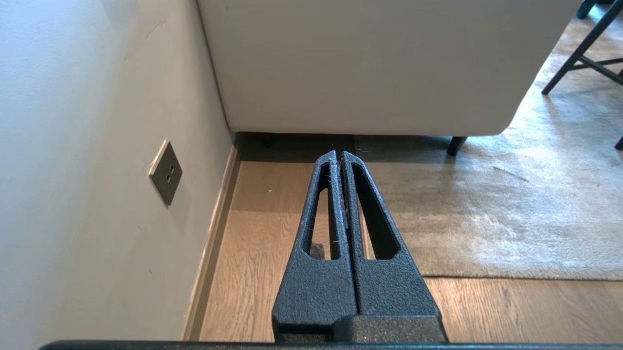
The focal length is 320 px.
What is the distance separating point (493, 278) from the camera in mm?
818

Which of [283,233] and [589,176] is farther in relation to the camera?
[589,176]

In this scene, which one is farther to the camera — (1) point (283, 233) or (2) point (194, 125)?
(1) point (283, 233)

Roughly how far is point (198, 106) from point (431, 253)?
27.48 inches

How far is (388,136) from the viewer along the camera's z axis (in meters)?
1.163

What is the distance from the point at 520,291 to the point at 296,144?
786mm

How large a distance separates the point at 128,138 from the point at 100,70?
0.098 m

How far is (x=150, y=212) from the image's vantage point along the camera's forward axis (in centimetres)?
51.8

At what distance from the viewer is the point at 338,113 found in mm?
910

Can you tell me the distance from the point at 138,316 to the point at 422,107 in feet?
2.679

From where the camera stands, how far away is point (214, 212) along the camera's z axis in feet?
2.809

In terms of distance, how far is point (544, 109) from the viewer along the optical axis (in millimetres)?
1291

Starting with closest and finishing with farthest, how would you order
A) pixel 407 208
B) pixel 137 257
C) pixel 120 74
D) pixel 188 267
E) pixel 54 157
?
1. pixel 54 157
2. pixel 120 74
3. pixel 137 257
4. pixel 188 267
5. pixel 407 208

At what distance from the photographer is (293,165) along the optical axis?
42.32 inches

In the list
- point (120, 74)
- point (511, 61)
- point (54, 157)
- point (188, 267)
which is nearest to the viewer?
point (54, 157)

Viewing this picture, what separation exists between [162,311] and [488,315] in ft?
2.372

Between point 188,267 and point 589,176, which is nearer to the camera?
point 188,267

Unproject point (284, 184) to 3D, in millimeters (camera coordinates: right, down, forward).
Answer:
(-79, 13, 1020)

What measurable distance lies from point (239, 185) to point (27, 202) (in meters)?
0.723

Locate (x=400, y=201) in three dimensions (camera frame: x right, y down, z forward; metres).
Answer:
(0.275, 0.064, 0.970)

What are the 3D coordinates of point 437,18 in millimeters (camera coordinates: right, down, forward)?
(286, -363, 708)

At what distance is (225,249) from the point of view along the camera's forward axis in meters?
0.870

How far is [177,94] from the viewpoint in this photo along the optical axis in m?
0.607
